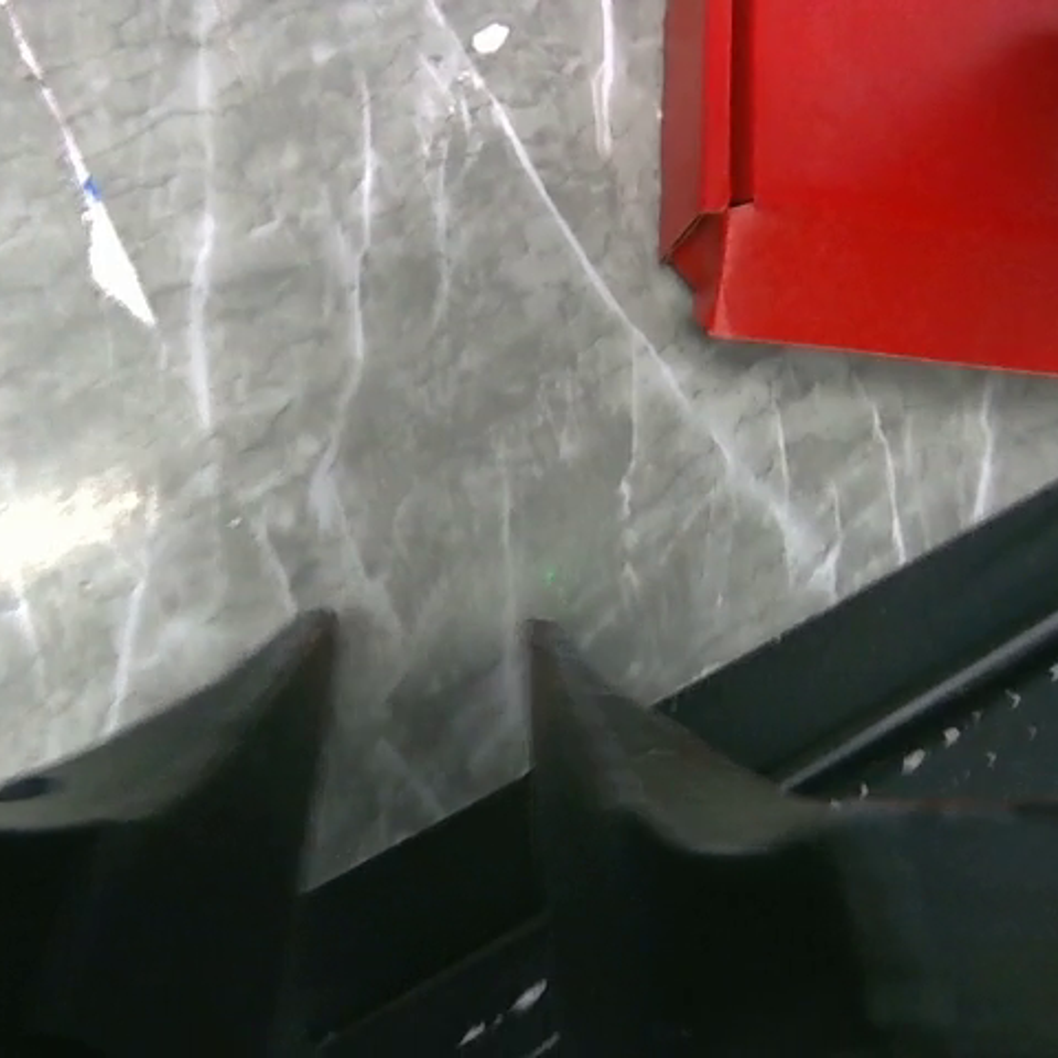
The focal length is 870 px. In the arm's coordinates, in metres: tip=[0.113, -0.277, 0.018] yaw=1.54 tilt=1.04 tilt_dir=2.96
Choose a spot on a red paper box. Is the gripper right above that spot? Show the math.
Red paper box: at (907, 177)
Going straight down, the gripper lands at: (416, 637)
Offset right in the picture ≈ 0.082 m
Offset up in the picture ≈ 0.084 m
Picture right, in the arm's axes = (cos(yaw), sin(yaw)) = (cos(1.54), sin(1.54)) = (0.031, 1.000)
Picture up, in the arm's axes = (-sin(yaw), cos(yaw)) = (-1.000, 0.031)
Move = offset right × picture right + offset up × picture up = 0.082 × (0.031, 1.000) + 0.084 × (-1.000, 0.031) = (-0.081, 0.085) m
New position = tip + move = (0.113, -0.277) + (-0.081, 0.085) = (0.032, -0.192) m
Distance to move = √((-0.081)² + 0.085²) = 0.117 m
Lined up (within 0.02 m)? 0.117 ≥ 0.02, so no
